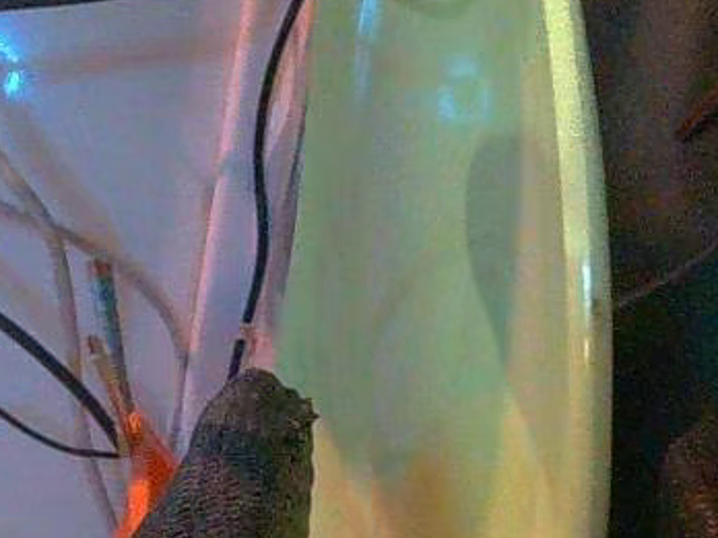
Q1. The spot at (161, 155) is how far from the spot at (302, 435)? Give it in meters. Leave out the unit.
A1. 0.406

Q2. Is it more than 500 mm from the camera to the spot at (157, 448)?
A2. no

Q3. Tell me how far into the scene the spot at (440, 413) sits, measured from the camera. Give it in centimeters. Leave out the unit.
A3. 14.8

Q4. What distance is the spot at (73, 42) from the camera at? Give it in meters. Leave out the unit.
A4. 0.451

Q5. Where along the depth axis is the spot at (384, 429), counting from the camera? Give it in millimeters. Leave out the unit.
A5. 175

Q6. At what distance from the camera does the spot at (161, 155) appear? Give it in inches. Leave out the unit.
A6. 18.6

